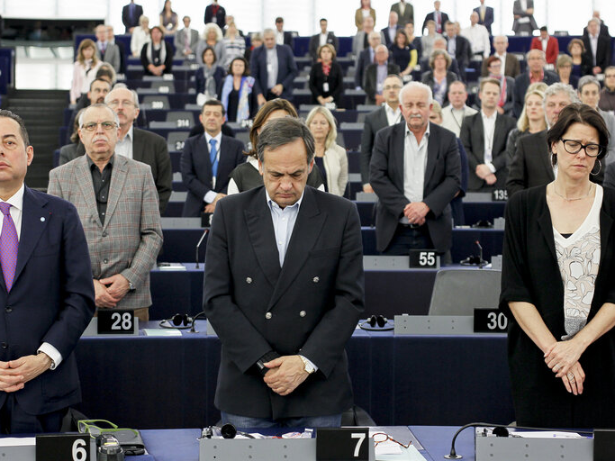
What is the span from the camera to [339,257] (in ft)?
8.47

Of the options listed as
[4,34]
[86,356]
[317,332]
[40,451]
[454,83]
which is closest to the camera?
[40,451]

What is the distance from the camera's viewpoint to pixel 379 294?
15.2ft

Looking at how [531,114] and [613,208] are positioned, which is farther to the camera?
[531,114]

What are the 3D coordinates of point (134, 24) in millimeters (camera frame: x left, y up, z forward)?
(3040, 3618, 16820)

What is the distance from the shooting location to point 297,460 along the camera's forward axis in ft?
6.97

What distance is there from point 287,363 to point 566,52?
47.8ft

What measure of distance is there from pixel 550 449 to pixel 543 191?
83 centimetres

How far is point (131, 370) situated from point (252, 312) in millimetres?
1128

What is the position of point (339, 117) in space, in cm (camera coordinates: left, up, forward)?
(-36, 128, 1085)

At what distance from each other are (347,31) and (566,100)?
1497 cm

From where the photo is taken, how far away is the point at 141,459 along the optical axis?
90.8 inches

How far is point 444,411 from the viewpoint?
3.61 metres

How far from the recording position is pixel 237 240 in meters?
2.56

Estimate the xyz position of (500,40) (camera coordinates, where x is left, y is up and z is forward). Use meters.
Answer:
(-2.51, 2.47, 12.50)

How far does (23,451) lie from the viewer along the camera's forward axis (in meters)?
2.08

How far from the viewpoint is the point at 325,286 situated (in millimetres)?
2557

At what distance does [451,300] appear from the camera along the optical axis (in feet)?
11.9

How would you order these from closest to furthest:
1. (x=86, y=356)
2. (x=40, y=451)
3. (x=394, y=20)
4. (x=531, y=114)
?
(x=40, y=451) < (x=86, y=356) < (x=531, y=114) < (x=394, y=20)

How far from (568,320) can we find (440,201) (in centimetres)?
205

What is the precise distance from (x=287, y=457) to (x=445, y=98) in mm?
8036

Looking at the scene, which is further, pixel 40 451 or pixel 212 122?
pixel 212 122

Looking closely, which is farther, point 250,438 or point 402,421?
point 402,421
